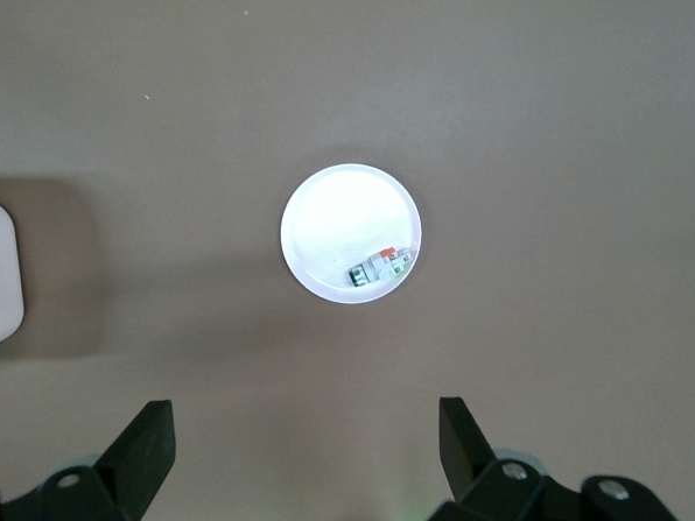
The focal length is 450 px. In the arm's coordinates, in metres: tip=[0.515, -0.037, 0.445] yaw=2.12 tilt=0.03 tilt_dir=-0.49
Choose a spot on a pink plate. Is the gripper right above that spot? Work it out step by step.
Pink plate: pixel (334, 224)
Going straight down, the gripper lands at: (334, 243)
Gap right in the picture ≈ 0.000 m
Gap up in the picture ≈ 0.026 m
Picture right, in the arm's axes = (cos(yaw), sin(yaw)) = (cos(2.12), sin(2.12)) = (-0.522, 0.853)
Picture up, in the arm's axes = (-sin(yaw), cos(yaw)) = (-0.853, -0.522)
Move = gap right × picture right + gap up × picture up = 0.000 × (-0.522, 0.853) + 0.026 × (-0.853, -0.522) = (-0.022, -0.014) m
New position = tip + move = (0.515, -0.037) + (-0.022, -0.014) = (0.493, -0.051) m
Distance to move = √((-0.022)² + (-0.014)²) = 0.026 m
Lined up (within 0.02 m)? 0.026 ≥ 0.02, so no
